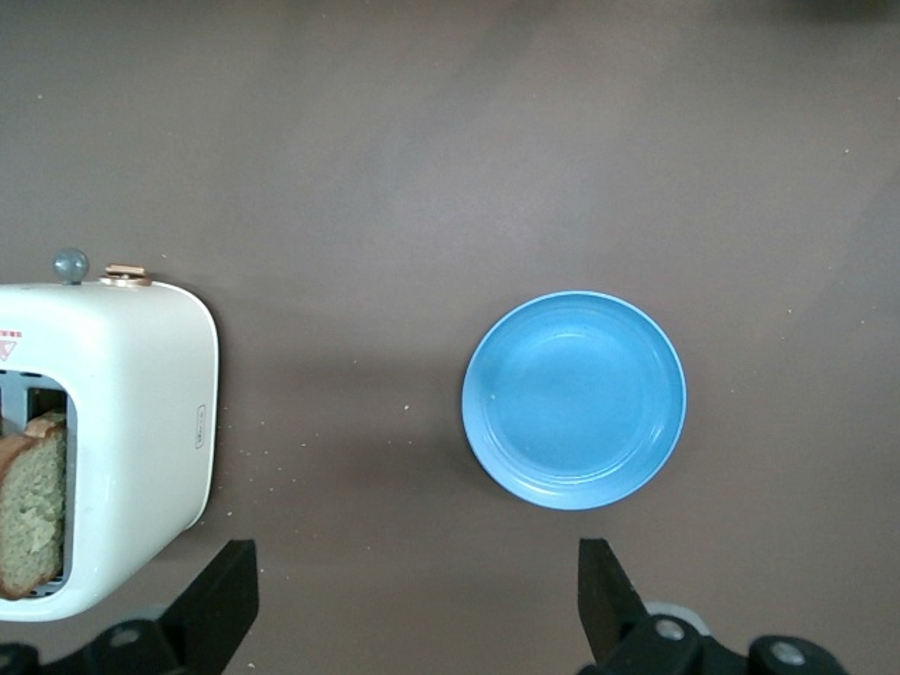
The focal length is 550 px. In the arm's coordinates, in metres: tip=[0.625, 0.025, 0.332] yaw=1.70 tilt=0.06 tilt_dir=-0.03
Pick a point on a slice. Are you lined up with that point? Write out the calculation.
Slice: pixel (33, 457)
Spot straight below the gripper: (446, 357)
Error right in the image: about -0.248 m
Error up in the image: about -0.025 m
Image right, in the arm's axes = (cos(yaw), sin(yaw)) = (cos(1.70), sin(1.70)) = (-0.129, 0.992)
Image up, in the arm's axes = (-sin(yaw), cos(yaw)) = (-0.992, -0.129)
Move = error right * image right + error up * image up = -0.248 * (-0.129, 0.992) + (-0.025) * (-0.992, -0.129) = (0.057, -0.243) m
New position = tip + move = (0.625, 0.025) + (0.057, -0.243) = (0.682, -0.218) m
Length of the move = sqrt(0.057^2 + (-0.243)^2) = 0.250 m
Lined up (within 0.02 m)? 0.250 >= 0.02, so no
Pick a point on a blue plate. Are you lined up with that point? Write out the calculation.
Blue plate: pixel (577, 393)
Spot straight below the gripper: (446, 357)
Error right in the image: about 0.119 m
Error up in the image: about -0.035 m
Image right, in the arm's axes = (cos(yaw), sin(yaw)) = (cos(1.70), sin(1.70)) = (-0.129, 0.992)
Image up, in the arm's axes = (-sin(yaw), cos(yaw)) = (-0.992, -0.129)
Move = error right * image right + error up * image up = 0.119 * (-0.129, 0.992) + (-0.035) * (-0.992, -0.129) = (0.019, 0.123) m
New position = tip + move = (0.625, 0.025) + (0.019, 0.123) = (0.644, 0.148) m
Length of the move = sqrt(0.019^2 + 0.123^2) = 0.124 m
Lined up (within 0.02 m)? 0.124 >= 0.02, so no
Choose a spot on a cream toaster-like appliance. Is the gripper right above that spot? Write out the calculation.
Cream toaster-like appliance: pixel (117, 350)
Spot straight below the gripper: (446, 357)
Error right in the image: about -0.208 m
Error up in the image: about 0.035 m
Image right, in the arm's axes = (cos(yaw), sin(yaw)) = (cos(1.70), sin(1.70)) = (-0.129, 0.992)
Image up, in the arm's axes = (-sin(yaw), cos(yaw)) = (-0.992, -0.129)
Move = error right * image right + error up * image up = -0.208 * (-0.129, 0.992) + 0.035 * (-0.992, -0.129) = (-0.008, -0.211) m
New position = tip + move = (0.625, 0.025) + (-0.008, -0.211) = (0.617, -0.186) m
Length of the move = sqrt((-0.008)^2 + (-0.211)^2) = 0.211 m
Lined up (within 0.02 m)? 0.211 >= 0.02, so no
